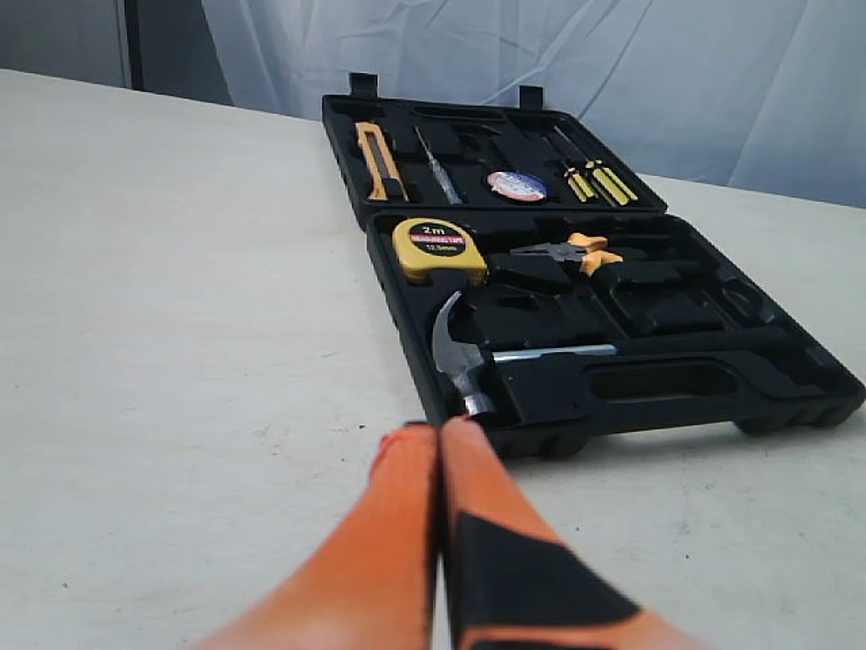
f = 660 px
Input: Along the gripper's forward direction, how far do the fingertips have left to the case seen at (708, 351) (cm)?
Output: 25.9 cm
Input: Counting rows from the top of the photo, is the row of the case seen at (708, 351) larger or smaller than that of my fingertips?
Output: smaller
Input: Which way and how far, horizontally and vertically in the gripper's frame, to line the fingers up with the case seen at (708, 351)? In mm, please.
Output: 162 mm to the right, 99 mm down
